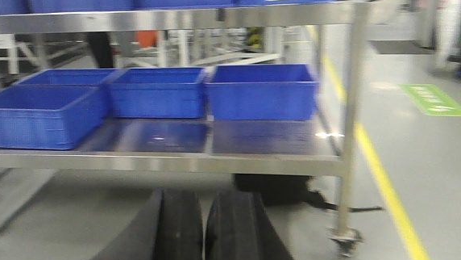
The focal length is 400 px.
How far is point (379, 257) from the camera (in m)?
1.570
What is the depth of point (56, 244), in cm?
176.7
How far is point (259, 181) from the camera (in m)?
1.851
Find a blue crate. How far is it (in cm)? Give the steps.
Pixel: (245, 92)
Endpoints: (207, 92), (314, 92)
Span in the image = 314 − 207 = 107 px
Actual span ≈ 39.1 cm
Distance = focal length × actual span / span in the image = 400 × 39.1 / 107 = 146.2 cm
